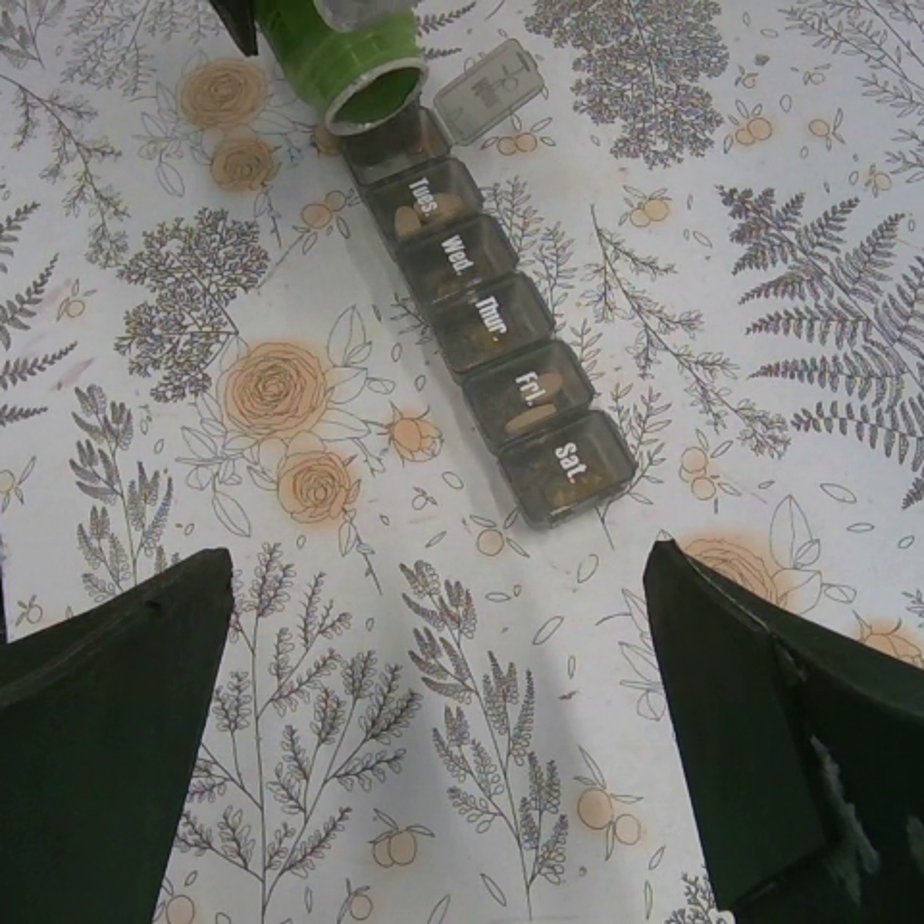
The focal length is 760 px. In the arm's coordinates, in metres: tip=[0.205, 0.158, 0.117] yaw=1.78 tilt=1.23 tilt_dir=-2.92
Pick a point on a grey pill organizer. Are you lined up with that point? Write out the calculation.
Grey pill organizer: pixel (563, 453)
Where the gripper would land if it went straight down: (453, 641)
Offset right in the image ≈ 0.035 m
Offset up in the image ≈ 0.056 m
Image right, in the arm's axes = (cos(yaw), sin(yaw)) = (cos(1.78), sin(1.78)) = (-0.208, 0.978)
Image up, in the arm's axes = (-sin(yaw), cos(yaw)) = (-0.978, -0.208)
Move = offset right * image right + offset up * image up = 0.035 * (-0.208, 0.978) + 0.056 * (-0.978, -0.208) = (-0.062, 0.023) m
Goal = tip + move = (0.205, 0.158) + (-0.062, 0.023) = (0.143, 0.181) m
Length of the move = sqrt((-0.062)^2 + 0.023^2) = 0.066 m
Lined up (within 0.02 m)? 0.066 >= 0.02, so no
